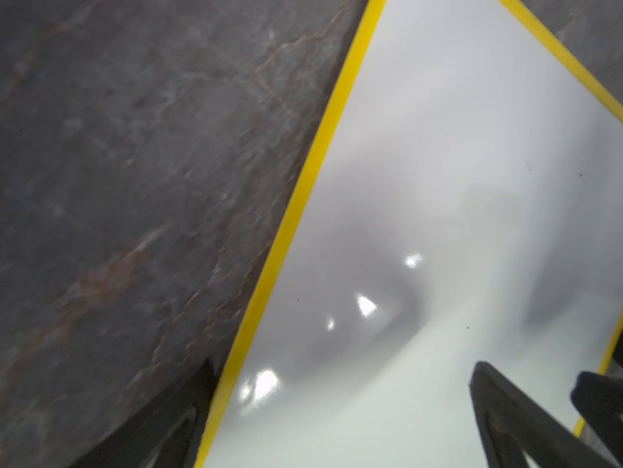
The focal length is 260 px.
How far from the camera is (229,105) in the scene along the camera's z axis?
90 millimetres

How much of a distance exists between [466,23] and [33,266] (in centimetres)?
16.8

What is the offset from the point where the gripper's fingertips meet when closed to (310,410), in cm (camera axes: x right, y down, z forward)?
(-0.9, 2.0, 1.5)

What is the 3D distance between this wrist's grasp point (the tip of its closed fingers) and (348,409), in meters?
0.029

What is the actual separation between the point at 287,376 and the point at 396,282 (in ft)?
0.185

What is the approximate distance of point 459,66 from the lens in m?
0.098

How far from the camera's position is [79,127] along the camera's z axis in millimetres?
84

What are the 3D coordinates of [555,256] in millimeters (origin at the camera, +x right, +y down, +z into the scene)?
(120, 10, 119)

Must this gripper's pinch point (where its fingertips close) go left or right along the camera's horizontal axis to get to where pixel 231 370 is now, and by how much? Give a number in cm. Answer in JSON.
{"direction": "left", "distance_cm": 3.8}

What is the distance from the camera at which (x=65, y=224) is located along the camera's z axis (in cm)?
8.7

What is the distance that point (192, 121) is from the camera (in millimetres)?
89

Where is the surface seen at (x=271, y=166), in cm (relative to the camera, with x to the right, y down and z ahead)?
(-1.4, -2.3, 9.5)

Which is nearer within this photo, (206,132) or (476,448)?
(206,132)

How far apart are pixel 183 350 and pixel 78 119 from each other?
7.6 cm

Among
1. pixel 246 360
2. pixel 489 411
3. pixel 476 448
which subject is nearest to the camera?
pixel 489 411

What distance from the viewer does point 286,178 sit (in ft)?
0.317

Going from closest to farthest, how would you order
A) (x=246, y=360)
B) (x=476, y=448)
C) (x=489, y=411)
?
1. (x=489, y=411)
2. (x=246, y=360)
3. (x=476, y=448)

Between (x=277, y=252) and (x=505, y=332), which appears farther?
(x=505, y=332)

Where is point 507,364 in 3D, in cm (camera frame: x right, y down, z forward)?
(9.9, 6.1, 12.4)

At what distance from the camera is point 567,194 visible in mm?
116

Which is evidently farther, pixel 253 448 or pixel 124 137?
pixel 253 448

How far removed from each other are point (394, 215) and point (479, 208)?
39 mm

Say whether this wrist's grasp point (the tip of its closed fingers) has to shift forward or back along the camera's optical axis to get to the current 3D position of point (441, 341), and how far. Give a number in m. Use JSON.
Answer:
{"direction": "forward", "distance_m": 0.020}

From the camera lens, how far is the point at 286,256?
0.331 ft

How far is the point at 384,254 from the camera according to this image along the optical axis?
0.104 m

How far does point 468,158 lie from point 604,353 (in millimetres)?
145
